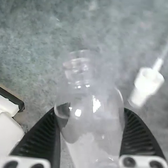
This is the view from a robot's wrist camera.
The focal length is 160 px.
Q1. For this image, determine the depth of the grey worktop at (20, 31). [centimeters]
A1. Its depth is about 16.9 cm.

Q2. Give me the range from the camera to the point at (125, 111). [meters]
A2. It's about 0.121 m away.

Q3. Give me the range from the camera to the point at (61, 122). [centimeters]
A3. I'd estimate 11.7 cm.

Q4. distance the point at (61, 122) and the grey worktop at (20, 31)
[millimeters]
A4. Around 109 mm.

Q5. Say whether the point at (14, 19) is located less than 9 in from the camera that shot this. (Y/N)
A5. Y.

